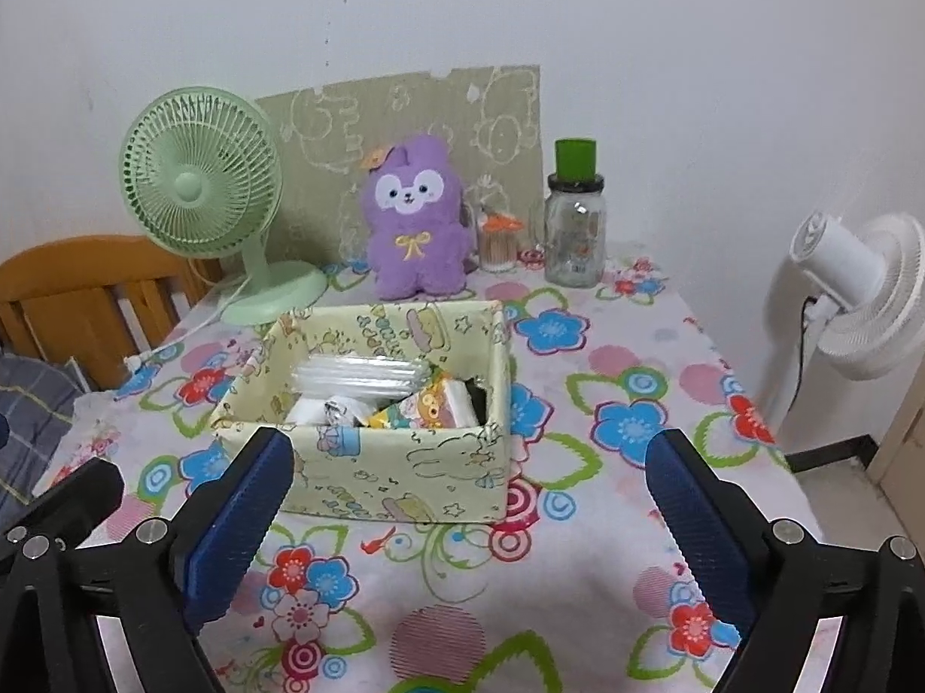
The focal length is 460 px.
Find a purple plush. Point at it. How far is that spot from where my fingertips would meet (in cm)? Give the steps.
Where the fingertips would meet: pixel (472, 433), depth ~ 12.9 cm
Purple plush: pixel (419, 247), depth ~ 57.3 cm
Ahead = object depth - fingertip depth = 57.3 - 12.9 = 44.4 cm
Right of the fingertips ~ -6.2 cm
Down from the fingertips ~ -10.9 cm
Total distance = sqrt(ahead**2 + right**2 + down**2) = sqrt(44.4**2 + (-6.2)**2 + (-10.9)**2) = 46.1 cm
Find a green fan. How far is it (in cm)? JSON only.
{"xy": [202, 185], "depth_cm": 43.7}
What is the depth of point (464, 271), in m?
0.602
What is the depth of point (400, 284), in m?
0.587
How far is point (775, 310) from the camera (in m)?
0.753
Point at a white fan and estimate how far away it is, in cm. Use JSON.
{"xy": [862, 274], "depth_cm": 50.4}
